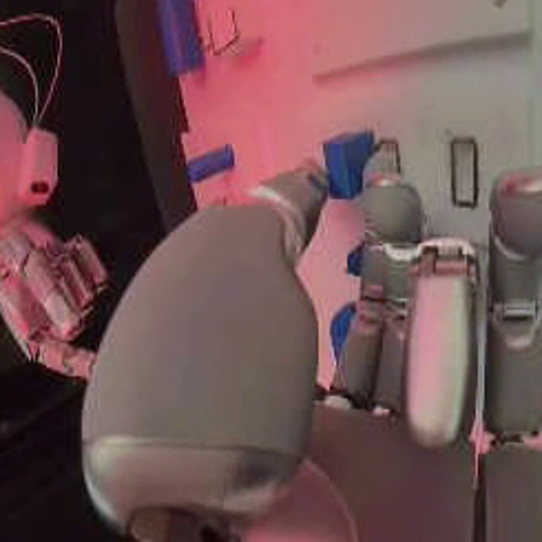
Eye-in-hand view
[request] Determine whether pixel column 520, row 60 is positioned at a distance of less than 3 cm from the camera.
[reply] no
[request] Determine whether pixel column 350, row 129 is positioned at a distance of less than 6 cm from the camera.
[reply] no
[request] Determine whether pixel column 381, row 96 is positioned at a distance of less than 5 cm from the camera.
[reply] no
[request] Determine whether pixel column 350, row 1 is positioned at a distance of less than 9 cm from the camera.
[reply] no
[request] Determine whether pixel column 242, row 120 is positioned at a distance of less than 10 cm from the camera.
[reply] no
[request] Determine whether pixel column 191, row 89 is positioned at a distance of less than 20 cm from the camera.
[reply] no
